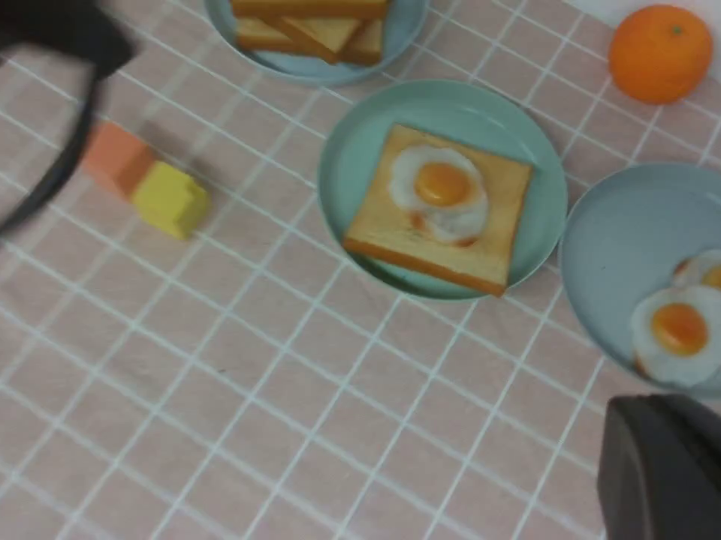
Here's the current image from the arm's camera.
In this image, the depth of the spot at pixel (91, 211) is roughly 0.505 m.
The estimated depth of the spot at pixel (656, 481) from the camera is 0.086 m.
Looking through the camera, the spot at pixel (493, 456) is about 0.448 m away.
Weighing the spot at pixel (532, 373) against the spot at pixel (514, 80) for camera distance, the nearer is the spot at pixel (532, 373).
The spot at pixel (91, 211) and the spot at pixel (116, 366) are 0.120 m apart.
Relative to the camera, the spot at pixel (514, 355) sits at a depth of 0.475 m.
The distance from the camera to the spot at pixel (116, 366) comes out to 0.463 m.
